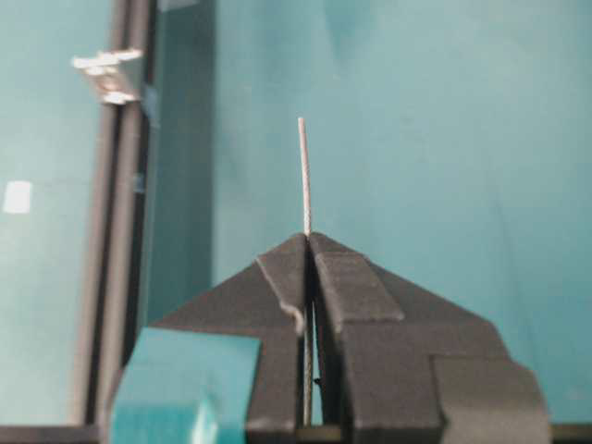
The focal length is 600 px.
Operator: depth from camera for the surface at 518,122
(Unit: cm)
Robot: 30.1 centimeters
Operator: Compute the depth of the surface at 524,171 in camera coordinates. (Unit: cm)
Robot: 29.0 centimeters
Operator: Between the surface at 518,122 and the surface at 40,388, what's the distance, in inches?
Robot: 10.3 inches
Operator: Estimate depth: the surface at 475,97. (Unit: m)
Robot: 0.309 meters
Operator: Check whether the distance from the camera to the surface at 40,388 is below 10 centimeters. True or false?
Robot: false
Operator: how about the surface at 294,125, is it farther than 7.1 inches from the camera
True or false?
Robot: true
